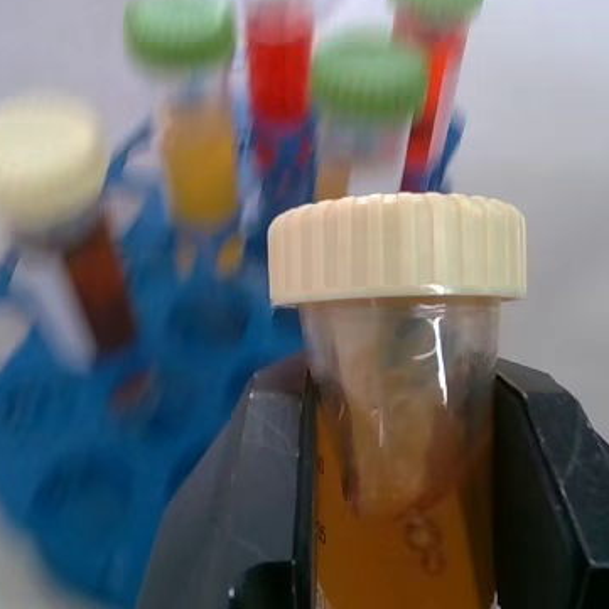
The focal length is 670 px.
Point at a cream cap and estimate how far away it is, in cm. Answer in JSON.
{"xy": [400, 245], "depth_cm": 7.5}
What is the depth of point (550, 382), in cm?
8.5
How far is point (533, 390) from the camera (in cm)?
8.2
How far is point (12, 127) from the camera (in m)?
0.17
